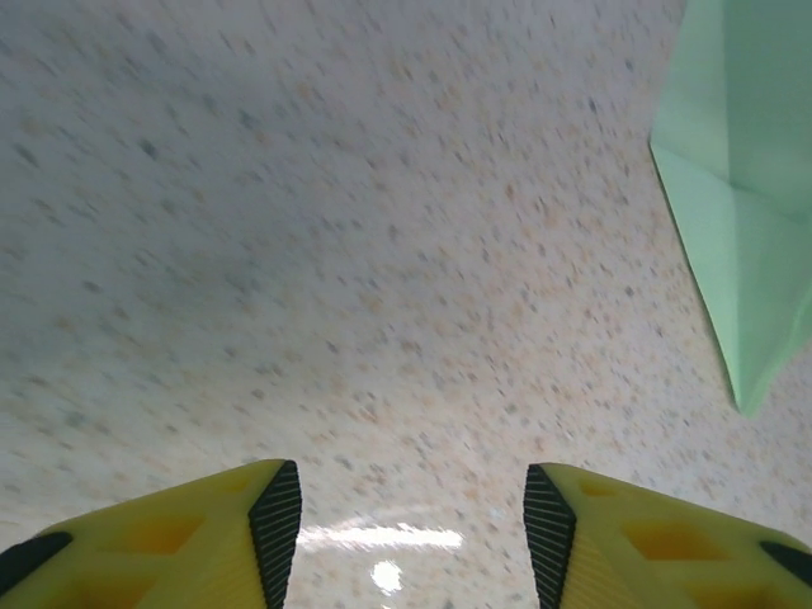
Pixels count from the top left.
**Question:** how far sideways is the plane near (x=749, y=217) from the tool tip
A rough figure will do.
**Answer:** Right by 15 centimetres

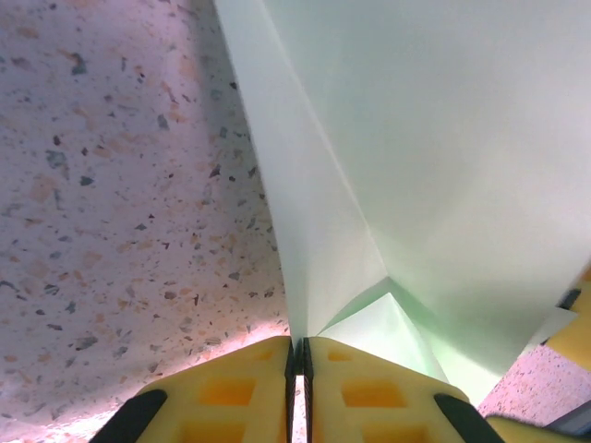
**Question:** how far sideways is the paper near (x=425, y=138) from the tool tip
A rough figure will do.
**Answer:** Right by 4 centimetres

